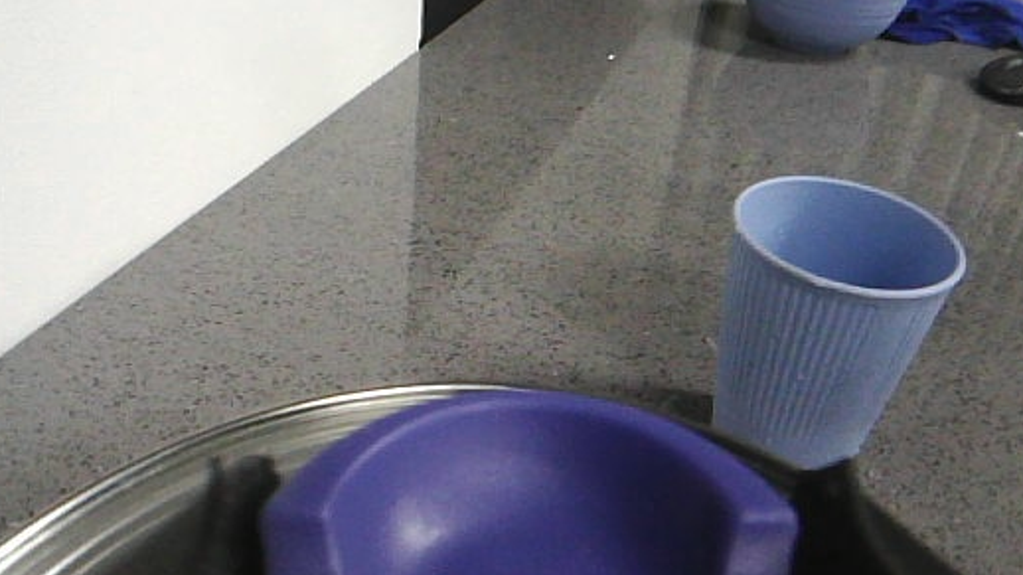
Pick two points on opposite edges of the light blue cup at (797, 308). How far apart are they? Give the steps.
Real span ≈ 7.1 cm
Edges: (726, 276), (911, 360)
Span in pixels = √((911 − 726)² + (360 − 276)²) = 203 px
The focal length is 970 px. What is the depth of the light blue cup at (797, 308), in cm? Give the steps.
Depth = focal length × real span / span in pixels = 970 × 7.1 / 203 = 33.9 cm
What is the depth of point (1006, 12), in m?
0.866
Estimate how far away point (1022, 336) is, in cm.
49.2
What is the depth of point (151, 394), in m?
0.390
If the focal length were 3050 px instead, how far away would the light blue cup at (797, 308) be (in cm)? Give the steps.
Depth = focal length × real span / span in pixels = 3050 × 7.1 / 203 = 106.7 cm
